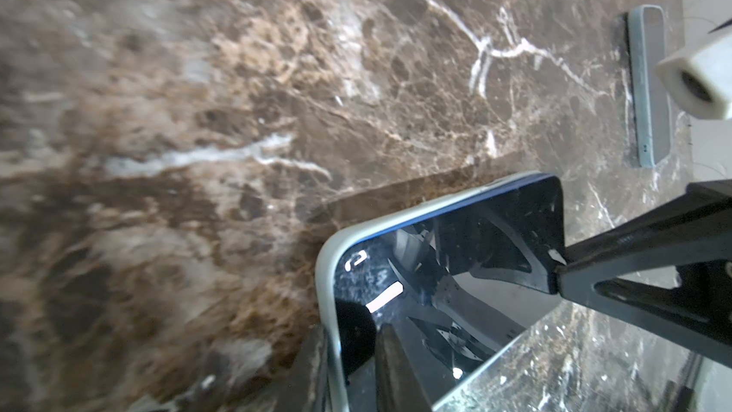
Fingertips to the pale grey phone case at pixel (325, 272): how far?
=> 2.5 centimeters.
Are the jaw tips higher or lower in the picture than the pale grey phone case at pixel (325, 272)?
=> Lower.
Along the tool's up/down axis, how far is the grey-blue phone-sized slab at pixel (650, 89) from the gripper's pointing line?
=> Up by 3.2 centimeters.
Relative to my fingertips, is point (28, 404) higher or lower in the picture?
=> Lower.
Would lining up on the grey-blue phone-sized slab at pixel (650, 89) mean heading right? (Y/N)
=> Y.
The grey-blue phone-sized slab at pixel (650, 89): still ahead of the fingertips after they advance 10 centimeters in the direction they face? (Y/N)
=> Y.
